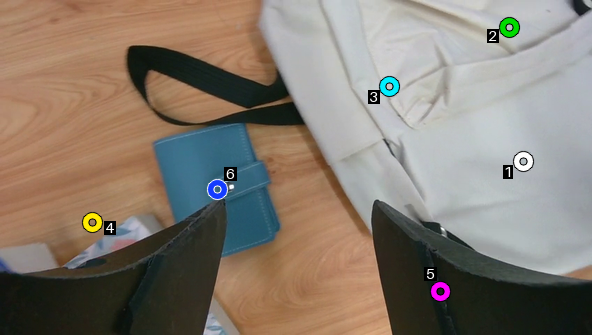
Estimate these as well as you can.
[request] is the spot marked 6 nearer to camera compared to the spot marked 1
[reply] yes
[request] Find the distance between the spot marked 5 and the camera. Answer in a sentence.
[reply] The spot marked 5 lies at roughly 7.7 centimetres from the camera.
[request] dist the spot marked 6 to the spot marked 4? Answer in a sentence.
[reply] Going straight from the spot marked 6 to the spot marked 4 covers 10.6 centimetres.
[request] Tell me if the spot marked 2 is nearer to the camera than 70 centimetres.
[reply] yes
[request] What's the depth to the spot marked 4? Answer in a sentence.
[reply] In this image, the depth of the spot marked 4 is roughly 24.0 centimetres.
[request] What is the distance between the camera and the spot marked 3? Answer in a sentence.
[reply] The distance from the camera to the spot marked 3 is 26.9 centimetres.
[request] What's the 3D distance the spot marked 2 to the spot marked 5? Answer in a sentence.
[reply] In the real scene, the spot marked 2 and the spot marked 5 are separated by 30.9 centimetres, point to point.
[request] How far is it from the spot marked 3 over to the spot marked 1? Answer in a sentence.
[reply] Taking depth into account, the spot marked 3 and the spot marked 1 are 14.6 centimetres apart.
